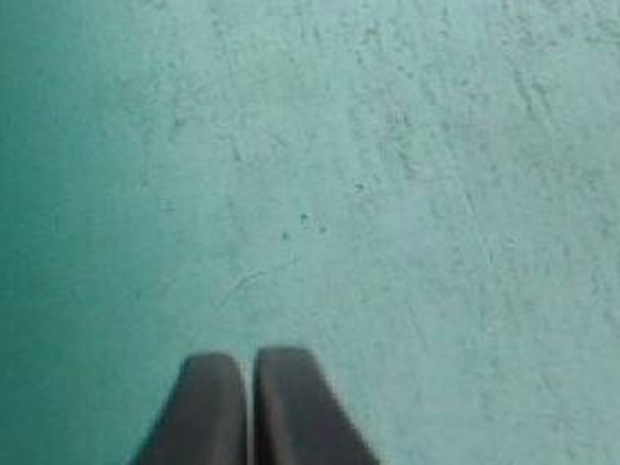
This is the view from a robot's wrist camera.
**Question:** What depth does the camera see pixel (x=418, y=432) at?
**Answer:** approximately 449 mm

**Question:** Is it the case that pixel (x=607, y=421) is closer to the camera than pixel (x=23, y=37)? (yes/no)
**Answer:** yes

**Question:** What's the camera depth reading for pixel (x=286, y=391)?
**Answer:** approximately 108 mm

**Question:** Tell me the distance between the camera and pixel (x=232, y=194).
**Answer:** approximately 505 mm

**Question:** How far from pixel (x=23, y=37) is pixel (x=153, y=23)?
**Answer:** approximately 67 mm

**Question:** Give me the range from the camera to pixel (x=342, y=261).
**Answer:** approximately 488 mm

**Question:** Is the separation between pixel (x=153, y=23) and the camera under 320 mm? (yes/no)
**Answer:** no

**Question:** Checking: how far is pixel (x=286, y=391) from pixel (x=607, y=421)?
**Answer:** approximately 370 mm

